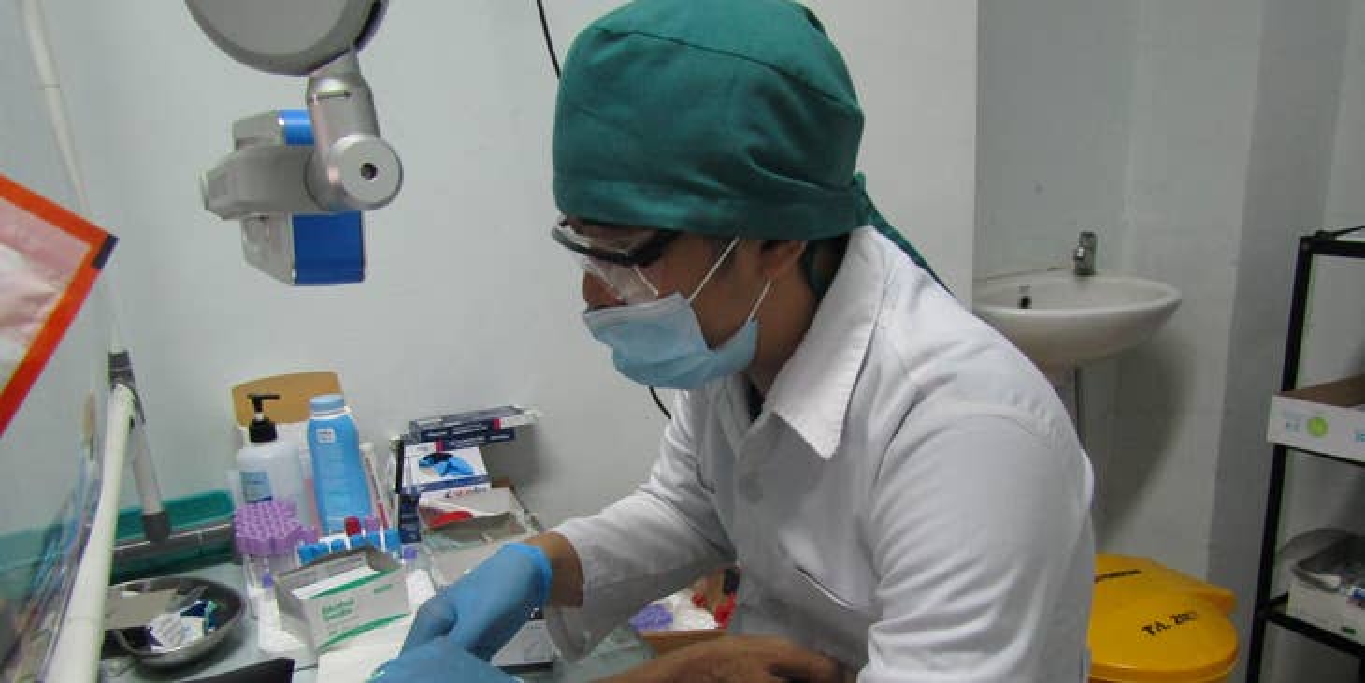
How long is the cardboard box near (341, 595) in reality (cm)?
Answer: Looks like 10.9 centimeters.
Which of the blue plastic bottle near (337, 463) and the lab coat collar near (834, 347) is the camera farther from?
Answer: The more distant is the blue plastic bottle.
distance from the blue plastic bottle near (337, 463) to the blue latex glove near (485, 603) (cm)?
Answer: It comes to 36.4 centimeters.
